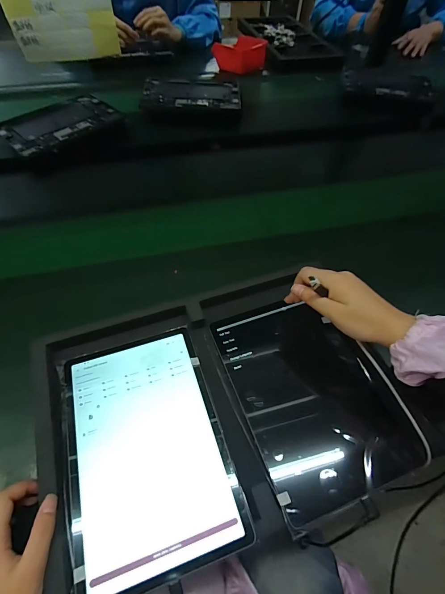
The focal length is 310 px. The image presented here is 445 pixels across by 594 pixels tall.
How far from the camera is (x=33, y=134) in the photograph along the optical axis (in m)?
0.708

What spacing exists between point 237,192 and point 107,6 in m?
0.609

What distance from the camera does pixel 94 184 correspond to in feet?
2.534

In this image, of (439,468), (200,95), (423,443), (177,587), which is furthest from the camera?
(200,95)

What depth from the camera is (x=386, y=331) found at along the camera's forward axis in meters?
0.321

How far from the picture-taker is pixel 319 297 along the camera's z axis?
352 mm

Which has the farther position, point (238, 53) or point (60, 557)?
point (238, 53)

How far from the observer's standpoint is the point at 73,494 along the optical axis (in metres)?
0.322

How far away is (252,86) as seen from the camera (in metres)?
1.013

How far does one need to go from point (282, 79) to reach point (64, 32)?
0.925m

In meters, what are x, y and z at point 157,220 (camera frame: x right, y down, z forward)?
(-0.181, -0.212, 0.867)

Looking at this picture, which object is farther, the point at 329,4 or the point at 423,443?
the point at 329,4

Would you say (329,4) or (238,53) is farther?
(329,4)

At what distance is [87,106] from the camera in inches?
30.48

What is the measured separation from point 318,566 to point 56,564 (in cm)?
36.0

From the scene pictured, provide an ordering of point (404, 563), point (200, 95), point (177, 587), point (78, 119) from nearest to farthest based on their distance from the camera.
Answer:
1. point (177, 587)
2. point (78, 119)
3. point (200, 95)
4. point (404, 563)

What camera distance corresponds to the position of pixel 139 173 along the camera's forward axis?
807mm

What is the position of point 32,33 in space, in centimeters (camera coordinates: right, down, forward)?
(-16.8, -23.3, 27.6)

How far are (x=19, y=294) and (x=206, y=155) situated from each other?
0.552m

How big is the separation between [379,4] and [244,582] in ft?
4.636

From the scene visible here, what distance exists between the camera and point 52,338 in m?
0.405

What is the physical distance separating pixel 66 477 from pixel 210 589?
0.305 m

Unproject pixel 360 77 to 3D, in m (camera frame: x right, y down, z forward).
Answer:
(0.404, -0.640, 0.912)
